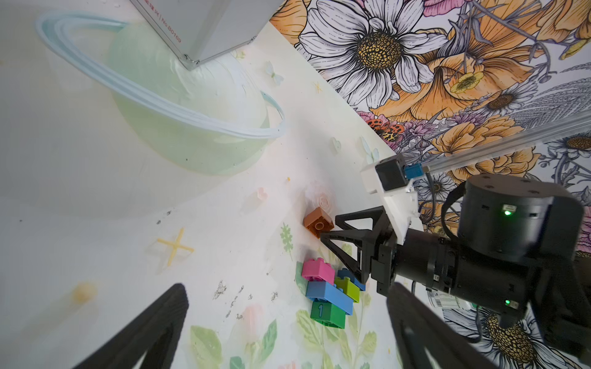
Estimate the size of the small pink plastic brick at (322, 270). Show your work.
Actual span ~ 4.3 cm
Endpoints: (302, 267), (334, 272)
Span in the image = sqrt((334 - 302)**2 + (272 - 267)**2) = 32 px
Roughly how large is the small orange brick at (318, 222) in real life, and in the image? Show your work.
Actual span ~ 3.7 cm
Endpoints: (308, 230), (328, 215)
Span in the image = sqrt((328 - 308)**2 + (230 - 215)**2) = 25 px
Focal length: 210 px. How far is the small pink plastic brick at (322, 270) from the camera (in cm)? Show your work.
Distance from the camera = focal length * actual span / span in the image = 210 * 4.3 / 32 = 28.2 cm
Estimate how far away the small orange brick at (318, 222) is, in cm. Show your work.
Distance from the camera = focal length * actual span / span in the image = 210 * 3.7 / 25 = 31.1 cm
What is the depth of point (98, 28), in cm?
19.8
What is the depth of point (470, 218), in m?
0.207
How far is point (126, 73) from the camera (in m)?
0.203
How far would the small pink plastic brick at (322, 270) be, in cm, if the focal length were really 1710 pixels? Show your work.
Distance from the camera = focal length * actual span / span in the image = 1710 * 4.3 / 32 = 229.8 cm
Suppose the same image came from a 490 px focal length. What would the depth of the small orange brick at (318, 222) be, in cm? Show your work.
Distance from the camera = focal length * actual span / span in the image = 490 * 3.7 / 25 = 72.5 cm
